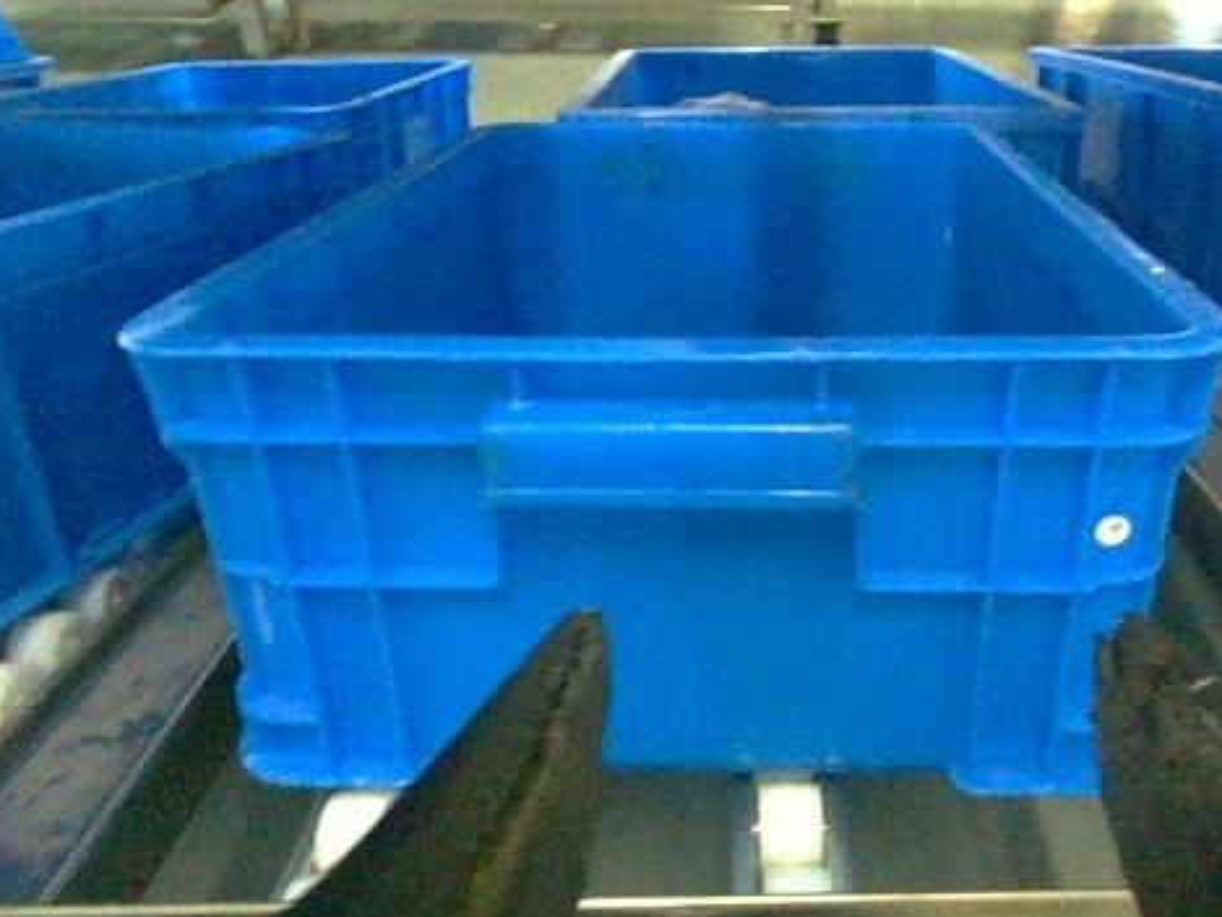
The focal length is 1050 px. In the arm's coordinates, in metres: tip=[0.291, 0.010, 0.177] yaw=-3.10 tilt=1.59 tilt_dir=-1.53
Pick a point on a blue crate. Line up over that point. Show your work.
Blue crate: at (676, 475)
Spot straight below the gripper: below the image
Offset right in the image ≈ -0.030 m
Offset up in the image ≈ 0.160 m
Image right, in the arm's axes = (cos(yaw), sin(yaw)) = (cos(-3.10), sin(-3.10)) = (-0.999, -0.042)
Image up, in the arm's axes = (-sin(yaw), cos(yaw)) = (0.042, -0.999)
Move = offset right × image right + offset up × image up = -0.030 × (-0.999, -0.042) + 0.160 × (0.042, -0.999) = (0.037, -0.159) m
Target = tip + move = (0.291, 0.010) + (0.037, -0.159) = (0.328, -0.149) m
Length of the move = √(0.037² + (-0.159)²) = 0.163 m
Lined up to begin with (within 0.02 m)? 0.163 ≥ 0.02, so no
